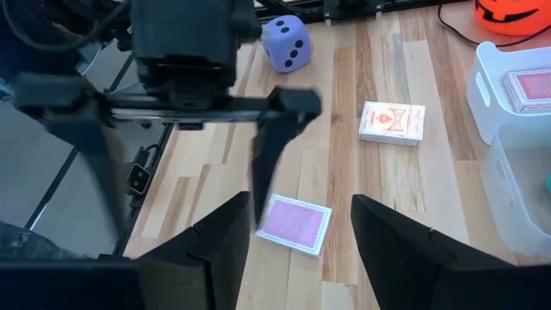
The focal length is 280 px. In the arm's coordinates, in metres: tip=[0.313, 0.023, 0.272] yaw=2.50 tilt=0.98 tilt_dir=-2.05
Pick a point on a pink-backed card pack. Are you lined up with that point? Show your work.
Pink-backed card pack: at (295, 223)
Where the gripper would land if lowered straight down: (338, 302)
Gap right in the image: about -0.047 m
Gap up in the image: about 0.097 m
Image right, in the arm's axes = (cos(yaw), sin(yaw)) = (cos(2.50), sin(2.50)) = (-0.801, 0.598)
Image up, in the arm's axes = (-sin(yaw), cos(yaw)) = (-0.598, -0.801)
Move = gap right * image right + gap up * image up = -0.047 * (-0.801, 0.598) + 0.097 * (-0.598, -0.801) = (-0.020, -0.106) m
Target = tip + move = (0.313, 0.023) + (-0.020, -0.106) = (0.293, -0.083) m
Length of the move = sqrt((-0.020)^2 + (-0.106)^2) = 0.108 m
Lined up (within 0.02 m)? 0.108 >= 0.02, so no
